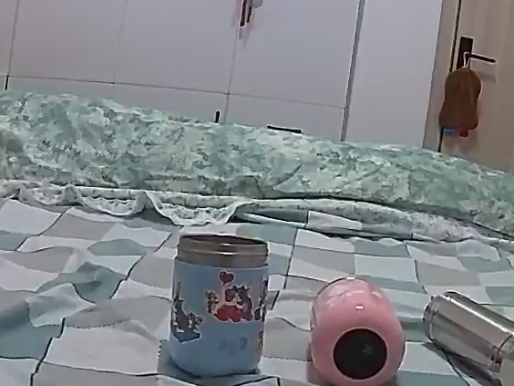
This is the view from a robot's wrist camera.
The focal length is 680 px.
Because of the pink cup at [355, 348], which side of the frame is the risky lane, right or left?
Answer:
right
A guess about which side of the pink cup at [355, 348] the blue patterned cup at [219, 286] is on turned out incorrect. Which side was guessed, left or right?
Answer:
right
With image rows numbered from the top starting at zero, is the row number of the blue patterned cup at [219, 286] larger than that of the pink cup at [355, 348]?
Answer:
no
